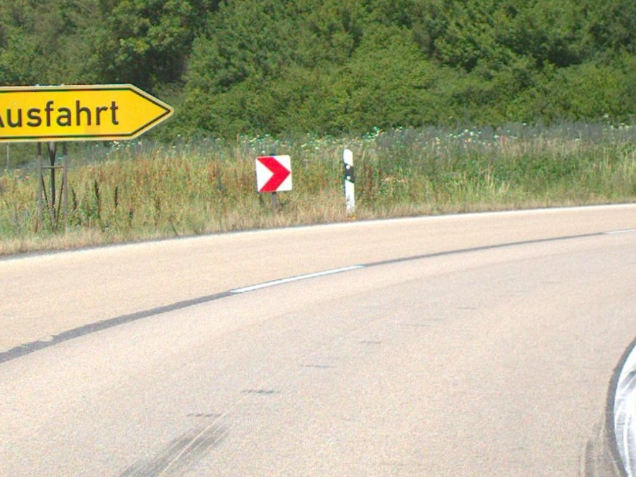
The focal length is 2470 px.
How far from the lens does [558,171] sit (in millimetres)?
45460

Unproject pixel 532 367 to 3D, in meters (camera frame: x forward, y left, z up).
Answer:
(15.70, -1.36, -0.81)

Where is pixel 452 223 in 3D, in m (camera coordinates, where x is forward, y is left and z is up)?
(32.74, -1.79, 0.20)

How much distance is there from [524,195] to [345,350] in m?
23.2

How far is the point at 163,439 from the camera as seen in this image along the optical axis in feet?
39.2

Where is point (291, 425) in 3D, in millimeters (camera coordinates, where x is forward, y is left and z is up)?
(12504, 138, -941)

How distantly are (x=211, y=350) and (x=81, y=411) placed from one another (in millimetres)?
3346

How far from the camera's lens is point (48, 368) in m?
14.9

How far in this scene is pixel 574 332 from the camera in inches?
710

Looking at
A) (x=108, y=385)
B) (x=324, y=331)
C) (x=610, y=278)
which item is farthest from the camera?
(x=610, y=278)

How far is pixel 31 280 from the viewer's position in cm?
2261

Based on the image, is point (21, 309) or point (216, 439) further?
point (21, 309)

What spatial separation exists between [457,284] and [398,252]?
171 inches

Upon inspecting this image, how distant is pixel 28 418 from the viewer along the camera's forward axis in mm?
12556

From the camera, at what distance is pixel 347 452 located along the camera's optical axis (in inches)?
457

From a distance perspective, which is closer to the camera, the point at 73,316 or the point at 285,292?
the point at 73,316

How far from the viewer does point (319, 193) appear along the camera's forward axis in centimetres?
3539

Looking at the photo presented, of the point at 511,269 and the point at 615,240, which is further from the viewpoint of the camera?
the point at 615,240

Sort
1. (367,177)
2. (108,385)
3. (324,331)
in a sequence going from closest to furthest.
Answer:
(108,385) → (324,331) → (367,177)

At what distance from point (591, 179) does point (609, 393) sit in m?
30.2

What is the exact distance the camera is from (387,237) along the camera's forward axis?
2943 centimetres

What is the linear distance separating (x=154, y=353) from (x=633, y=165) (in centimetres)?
3049

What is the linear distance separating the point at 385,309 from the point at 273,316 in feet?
4.26
